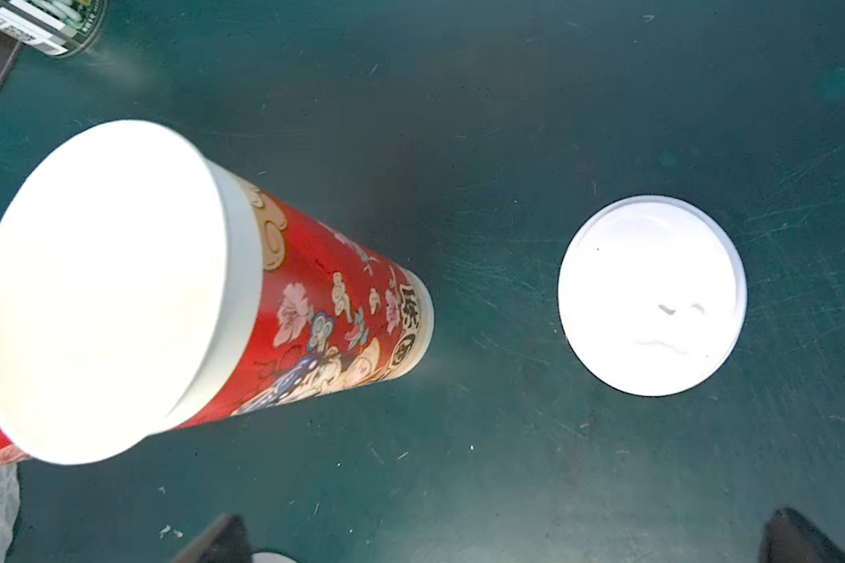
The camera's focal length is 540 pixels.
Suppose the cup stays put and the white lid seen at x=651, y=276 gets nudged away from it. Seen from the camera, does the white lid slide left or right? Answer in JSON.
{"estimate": "right"}
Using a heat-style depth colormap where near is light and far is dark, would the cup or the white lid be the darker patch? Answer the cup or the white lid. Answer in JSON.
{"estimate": "the white lid"}
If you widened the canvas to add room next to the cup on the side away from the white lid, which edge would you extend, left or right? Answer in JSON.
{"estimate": "left"}
